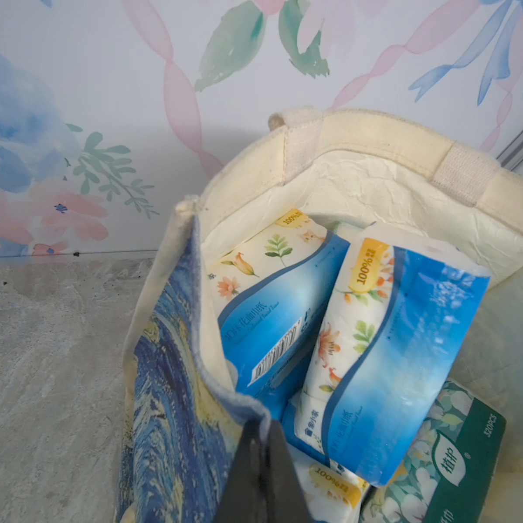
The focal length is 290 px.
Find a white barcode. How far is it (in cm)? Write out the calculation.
Location: (293, 333)
Opposite edges: (251, 380), (301, 326)
Size in the image = sqrt((301 - 251)^2 + (380 - 326)^2) = 74 px
True size: about 4.3 cm
Depth = focal length * true size / size in the image = 290 * 4.3 / 74 = 16.9 cm
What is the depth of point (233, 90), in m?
0.317
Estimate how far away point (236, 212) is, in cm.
18.4
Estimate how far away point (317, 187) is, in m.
0.240
